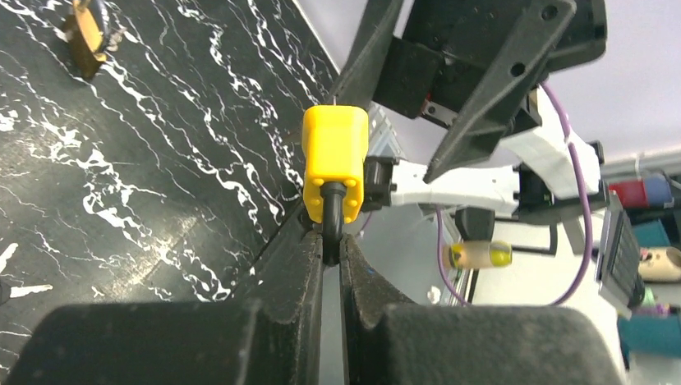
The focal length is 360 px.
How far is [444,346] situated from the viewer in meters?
0.03

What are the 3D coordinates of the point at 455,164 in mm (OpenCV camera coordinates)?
(70, -17, 218)

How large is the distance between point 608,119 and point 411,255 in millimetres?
486

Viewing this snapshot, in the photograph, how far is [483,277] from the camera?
2839 mm

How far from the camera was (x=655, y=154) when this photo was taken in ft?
2.13

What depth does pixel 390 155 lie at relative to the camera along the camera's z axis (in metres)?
0.87

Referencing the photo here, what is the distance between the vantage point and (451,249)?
0.97 meters

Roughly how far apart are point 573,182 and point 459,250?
1.752 feet

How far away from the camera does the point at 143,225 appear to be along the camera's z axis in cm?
43.0

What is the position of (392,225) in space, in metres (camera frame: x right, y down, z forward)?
(0.121, 0.077, 0.831)

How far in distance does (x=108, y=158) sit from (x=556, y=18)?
0.45 metres

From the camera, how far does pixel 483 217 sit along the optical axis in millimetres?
1651

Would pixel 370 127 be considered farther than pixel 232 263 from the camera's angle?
Yes

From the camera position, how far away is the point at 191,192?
1.590 feet

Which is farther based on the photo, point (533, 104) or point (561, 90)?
point (561, 90)

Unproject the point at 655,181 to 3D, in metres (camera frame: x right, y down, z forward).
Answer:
(2.424, -0.082, 2.722)

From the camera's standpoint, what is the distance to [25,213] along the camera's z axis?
0.35 metres

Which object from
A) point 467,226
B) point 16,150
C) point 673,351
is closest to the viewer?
point 16,150

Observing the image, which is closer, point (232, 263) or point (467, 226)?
point (232, 263)

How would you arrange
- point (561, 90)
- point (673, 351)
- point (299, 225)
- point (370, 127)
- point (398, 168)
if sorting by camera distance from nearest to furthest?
point (398, 168), point (299, 225), point (561, 90), point (370, 127), point (673, 351)

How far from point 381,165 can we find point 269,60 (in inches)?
10.88

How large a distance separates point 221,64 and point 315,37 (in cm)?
25.6

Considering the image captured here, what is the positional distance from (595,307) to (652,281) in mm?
447
